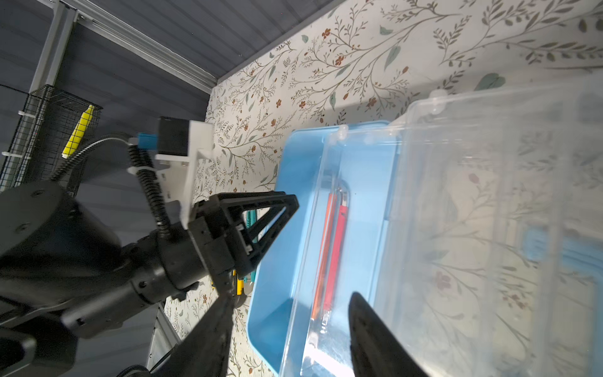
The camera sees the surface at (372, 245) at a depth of 25.3 centimeters.
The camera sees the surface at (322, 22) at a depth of 40.1 centimeters.
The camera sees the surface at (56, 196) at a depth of 13.1 centimeters.
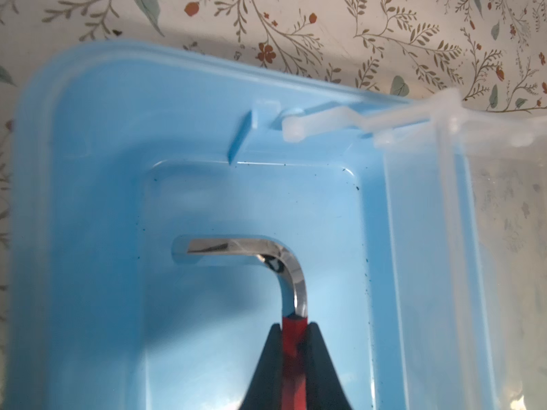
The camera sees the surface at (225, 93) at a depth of 7.9 centimeters.
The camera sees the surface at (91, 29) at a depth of 12.6 centimeters.
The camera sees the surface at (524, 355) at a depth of 21.2 centimeters.
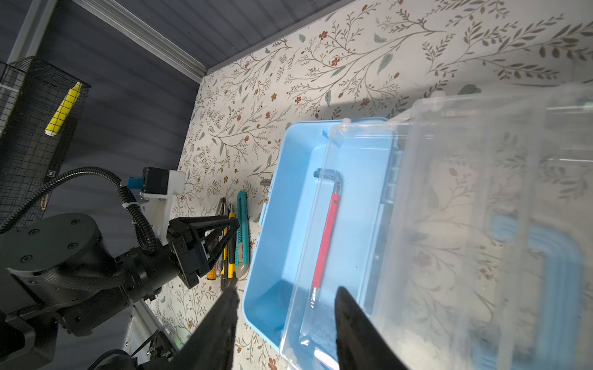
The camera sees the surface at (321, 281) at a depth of 29.7 centimeters.
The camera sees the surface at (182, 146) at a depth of 75.0 centimeters.
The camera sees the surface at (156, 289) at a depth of 26.6 centimeters.
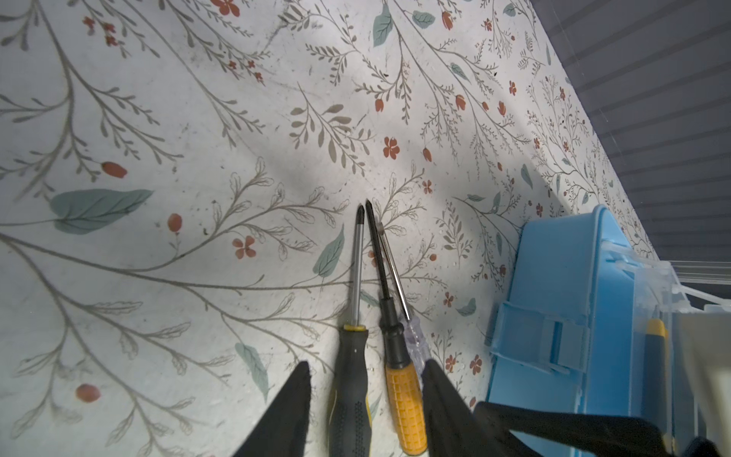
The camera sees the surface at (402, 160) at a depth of 20.6 centimeters.
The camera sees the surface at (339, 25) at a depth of 18.2 centimeters.
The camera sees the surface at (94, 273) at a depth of 10.8 centimeters.
